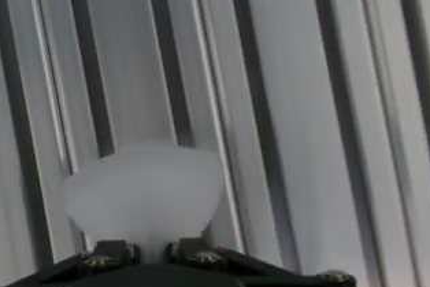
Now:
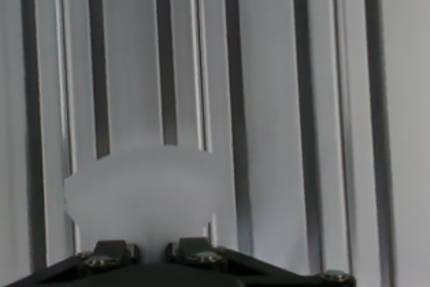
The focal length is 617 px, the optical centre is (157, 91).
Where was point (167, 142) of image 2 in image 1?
[182, 143]
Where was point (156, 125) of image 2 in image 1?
[167, 126]
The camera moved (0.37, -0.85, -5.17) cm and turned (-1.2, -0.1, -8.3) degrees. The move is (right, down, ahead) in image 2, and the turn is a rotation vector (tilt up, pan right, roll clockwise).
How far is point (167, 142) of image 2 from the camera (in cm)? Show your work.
Match in image 1: (182, 143)
Lens distortion: small
With the camera's turn undone = (182, 143) rotated by (1.2, 0.1, 8.3) degrees = (176, 133)
Parallax in x = 176 - 167 = 9 px, too small to triangulate
Depth ≈ 36.1 cm
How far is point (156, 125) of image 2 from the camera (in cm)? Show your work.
Match in image 1: (167, 126)
Lens distortion: small
With the camera's turn undone = (167, 126) rotated by (1.2, 0.1, 8.3) degrees = (164, 114)
Parallax in y = 114 - 125 = -11 px
Pixels from centre = 114 - 91 = 23 px
Depth = (focal length * move down - pixels from centre * move ahead) / parallax = (617 * (-0.85) - 23 * (-5.17)) / (-11) = (-524.45 - (-118.91)) / (-11) = -405.54 / (-11) = 36.9 cm
